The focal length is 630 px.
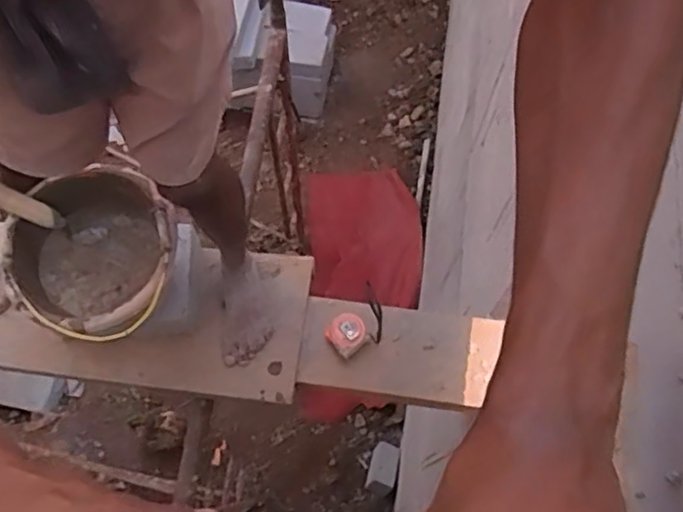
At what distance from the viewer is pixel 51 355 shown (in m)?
1.234

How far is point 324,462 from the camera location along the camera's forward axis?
9.167ft

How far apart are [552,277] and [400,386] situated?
0.973m

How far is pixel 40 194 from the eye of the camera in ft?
3.543

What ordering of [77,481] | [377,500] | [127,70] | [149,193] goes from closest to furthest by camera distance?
1. [77,481]
2. [127,70]
3. [149,193]
4. [377,500]

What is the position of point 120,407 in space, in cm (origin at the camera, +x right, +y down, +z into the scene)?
(-91.2, 62.4, 260.9)

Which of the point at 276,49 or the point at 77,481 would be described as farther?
the point at 276,49

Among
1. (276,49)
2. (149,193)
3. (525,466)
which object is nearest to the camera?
(525,466)

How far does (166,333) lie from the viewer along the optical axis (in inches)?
48.74

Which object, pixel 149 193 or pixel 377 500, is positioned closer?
pixel 149 193

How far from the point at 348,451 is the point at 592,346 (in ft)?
8.809

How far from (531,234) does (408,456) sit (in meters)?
2.661

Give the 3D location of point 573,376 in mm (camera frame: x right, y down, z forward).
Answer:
(100, 52, 274)

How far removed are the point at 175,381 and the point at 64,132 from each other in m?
0.601

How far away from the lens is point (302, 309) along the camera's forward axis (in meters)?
1.285

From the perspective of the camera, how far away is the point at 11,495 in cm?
35.4

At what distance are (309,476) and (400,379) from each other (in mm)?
1703

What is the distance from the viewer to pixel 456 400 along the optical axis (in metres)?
1.222

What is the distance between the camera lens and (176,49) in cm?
63.7

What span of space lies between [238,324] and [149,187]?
338 millimetres

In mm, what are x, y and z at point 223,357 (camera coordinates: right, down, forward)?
(-230, 197, 1232)

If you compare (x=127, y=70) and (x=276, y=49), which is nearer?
(x=127, y=70)

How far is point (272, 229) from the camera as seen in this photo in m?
2.841
